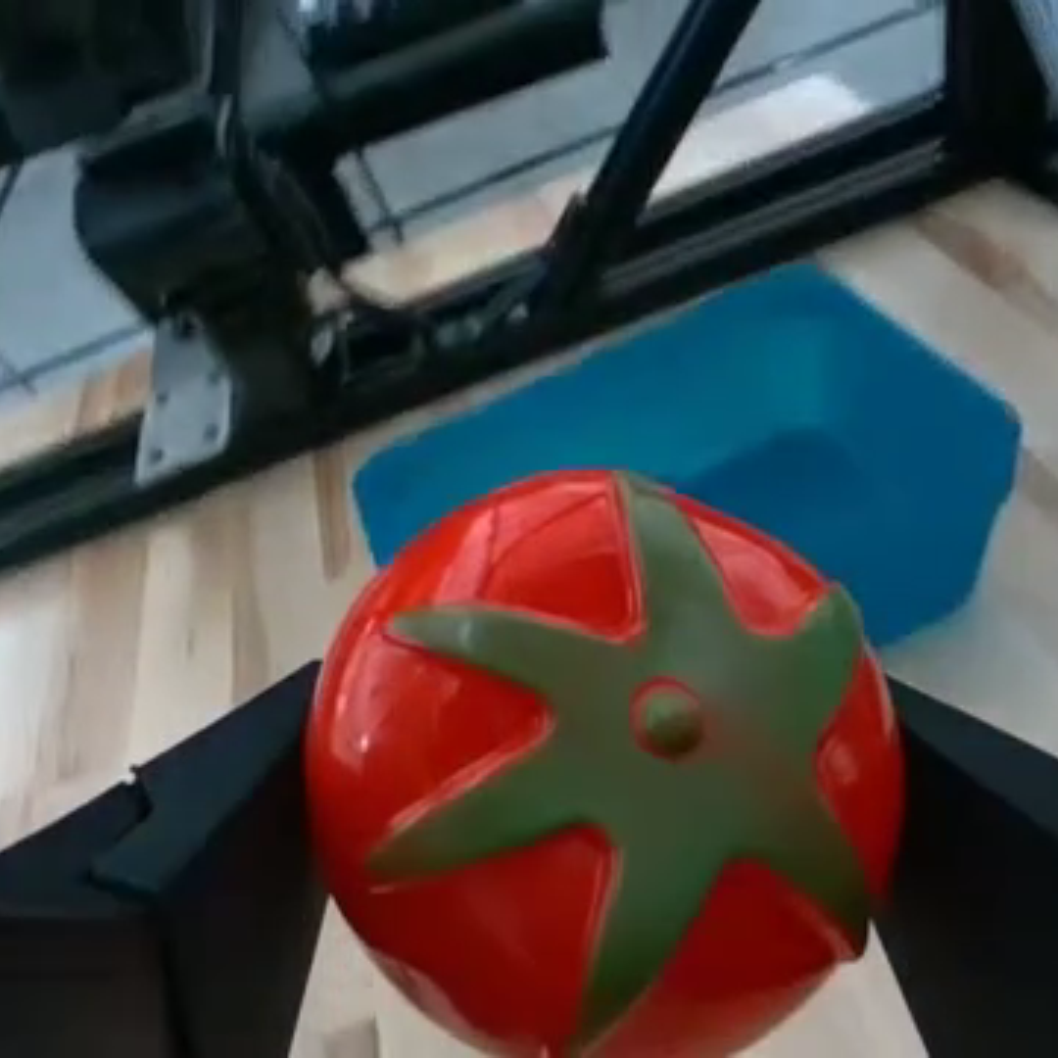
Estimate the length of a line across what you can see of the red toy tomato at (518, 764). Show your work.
Physical span ~ 5.2 cm
Edge pixels: (307, 764), (900, 764)
Apparent span = 900 - 307 = 593 px
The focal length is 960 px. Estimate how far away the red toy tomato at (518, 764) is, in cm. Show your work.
Depth = focal length * physical span / apparent span = 960 * 5.2 / 593 = 8.4 cm
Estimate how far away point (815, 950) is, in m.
0.078
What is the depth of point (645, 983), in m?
0.075
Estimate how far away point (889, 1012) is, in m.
0.240
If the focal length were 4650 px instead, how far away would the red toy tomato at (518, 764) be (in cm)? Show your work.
Depth = focal length * physical span / apparent span = 4650 * 5.2 / 593 = 40.8 cm
